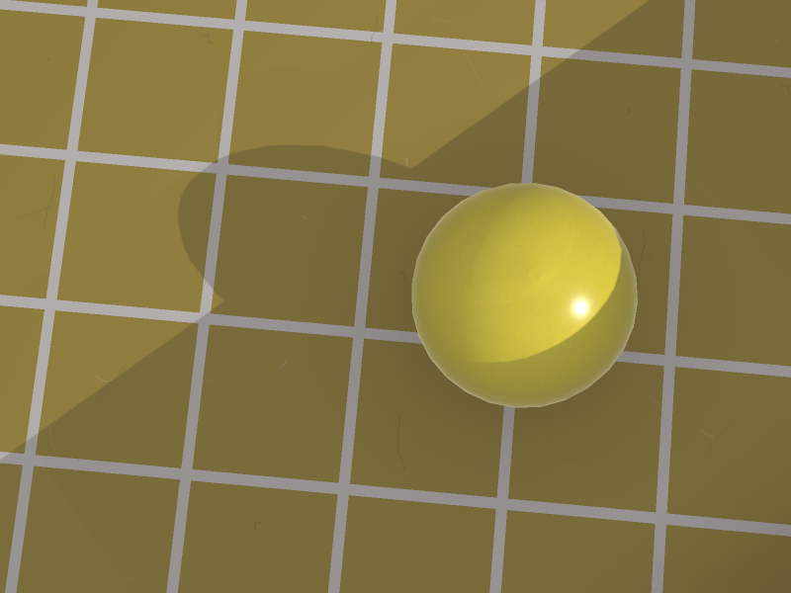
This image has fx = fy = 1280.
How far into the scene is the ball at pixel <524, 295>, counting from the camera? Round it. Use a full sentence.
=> From the lens, the ball at pixel <524, 295> is about 0.30 m away.
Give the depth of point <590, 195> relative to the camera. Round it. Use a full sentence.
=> The depth of point <590, 195> is 0.36 m.
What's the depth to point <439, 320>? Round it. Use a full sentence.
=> From the viewpoint of this photo, point <439, 320> is 0.31 m away.
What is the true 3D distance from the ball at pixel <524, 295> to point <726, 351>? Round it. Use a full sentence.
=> The estimated distance from point <726, 351> to the ball at pixel <524, 295> is 0.08 m.
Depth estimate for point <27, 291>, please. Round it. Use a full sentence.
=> From the lens, point <27, 291> is about 0.35 m away.
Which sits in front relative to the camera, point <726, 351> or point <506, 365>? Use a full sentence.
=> From the camera's viewpoint, the closer of point <726, 351> and point <506, 365> is point <506, 365>.
